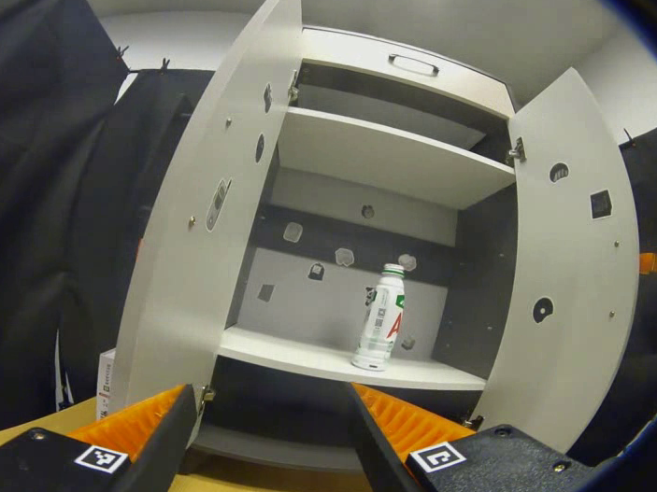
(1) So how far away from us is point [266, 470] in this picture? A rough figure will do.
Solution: 0.41 meters
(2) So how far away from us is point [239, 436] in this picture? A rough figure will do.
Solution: 0.42 meters
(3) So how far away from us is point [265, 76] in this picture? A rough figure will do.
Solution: 0.28 meters
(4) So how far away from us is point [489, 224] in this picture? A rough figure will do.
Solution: 0.60 meters
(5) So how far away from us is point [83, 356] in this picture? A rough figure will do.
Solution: 0.63 meters
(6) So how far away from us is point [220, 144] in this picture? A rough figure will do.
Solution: 0.21 meters
